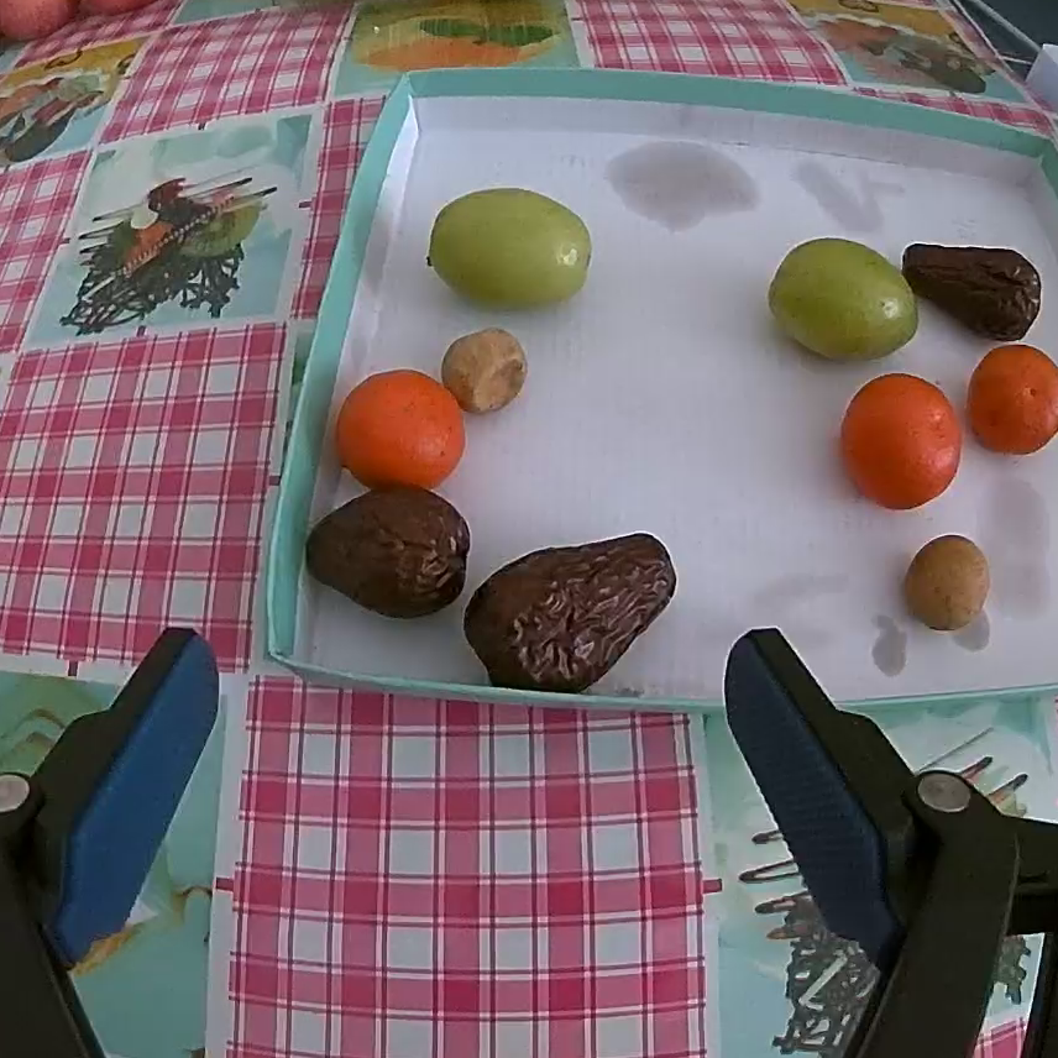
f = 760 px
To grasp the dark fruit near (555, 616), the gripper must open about 1.4 inches.
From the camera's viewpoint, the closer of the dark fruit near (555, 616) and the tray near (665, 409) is the dark fruit.
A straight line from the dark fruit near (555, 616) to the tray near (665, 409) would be 3.4 inches long.
